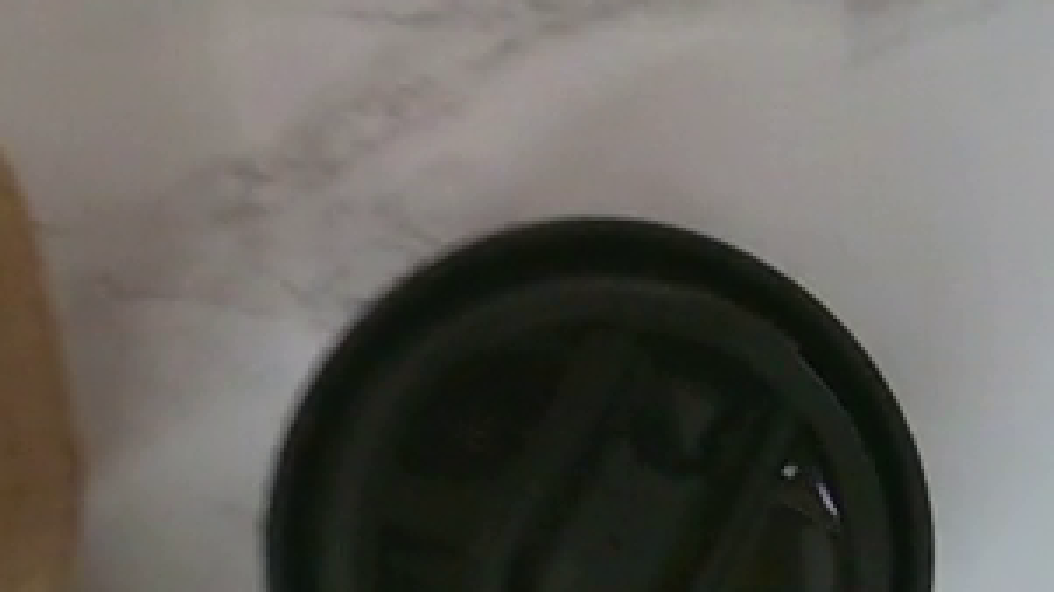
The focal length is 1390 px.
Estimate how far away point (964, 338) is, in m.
0.22
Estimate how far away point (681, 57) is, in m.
0.23
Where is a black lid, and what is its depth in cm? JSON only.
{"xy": [600, 527], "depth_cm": 19.2}
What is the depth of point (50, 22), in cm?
25.6
